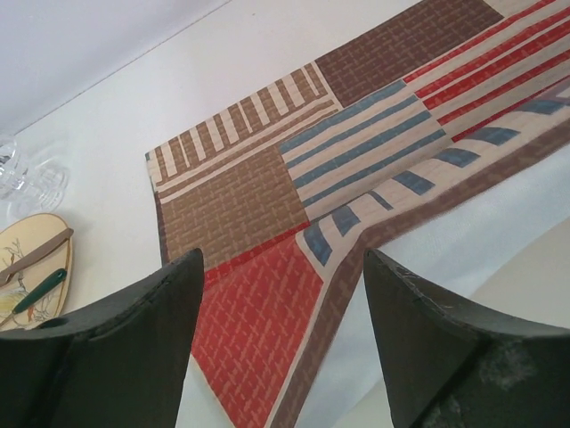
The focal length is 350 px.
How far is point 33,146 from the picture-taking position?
591 millimetres

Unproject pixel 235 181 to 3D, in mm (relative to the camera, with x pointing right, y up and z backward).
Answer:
(-58, 37, -389)

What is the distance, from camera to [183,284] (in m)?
0.12

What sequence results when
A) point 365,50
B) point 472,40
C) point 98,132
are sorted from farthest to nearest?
point 98,132
point 365,50
point 472,40

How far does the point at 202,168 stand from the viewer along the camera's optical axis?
417 millimetres

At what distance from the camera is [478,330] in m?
0.06

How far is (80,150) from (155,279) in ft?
1.71

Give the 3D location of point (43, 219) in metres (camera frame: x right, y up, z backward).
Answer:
(-0.321, -0.007, -0.452)

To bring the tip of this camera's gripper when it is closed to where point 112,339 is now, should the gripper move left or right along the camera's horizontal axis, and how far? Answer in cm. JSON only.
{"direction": "left", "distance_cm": 3.5}

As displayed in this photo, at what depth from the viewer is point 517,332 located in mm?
60

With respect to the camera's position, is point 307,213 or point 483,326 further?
point 307,213

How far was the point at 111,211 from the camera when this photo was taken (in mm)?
444

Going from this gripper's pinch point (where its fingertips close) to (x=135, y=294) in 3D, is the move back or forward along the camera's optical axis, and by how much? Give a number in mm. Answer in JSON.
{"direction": "back", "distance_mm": 54}

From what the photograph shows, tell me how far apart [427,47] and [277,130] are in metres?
0.18

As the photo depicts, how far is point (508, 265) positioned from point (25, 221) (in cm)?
56.0

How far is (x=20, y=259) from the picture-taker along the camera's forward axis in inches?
16.73

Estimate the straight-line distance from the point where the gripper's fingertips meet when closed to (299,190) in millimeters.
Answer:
209

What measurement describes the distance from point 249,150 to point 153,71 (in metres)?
0.27

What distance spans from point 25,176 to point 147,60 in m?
0.26

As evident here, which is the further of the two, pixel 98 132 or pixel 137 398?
pixel 98 132

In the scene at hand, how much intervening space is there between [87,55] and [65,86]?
77mm

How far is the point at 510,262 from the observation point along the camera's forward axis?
0.846 feet

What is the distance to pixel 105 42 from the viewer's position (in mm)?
579

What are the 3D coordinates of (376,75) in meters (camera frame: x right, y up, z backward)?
(0.098, 0.153, -0.380)

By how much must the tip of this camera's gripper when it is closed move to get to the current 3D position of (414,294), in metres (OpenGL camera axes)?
(0.037, -0.003, 0.056)

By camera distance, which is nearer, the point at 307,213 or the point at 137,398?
the point at 137,398

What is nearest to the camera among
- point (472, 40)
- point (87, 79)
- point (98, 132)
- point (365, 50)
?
point (472, 40)
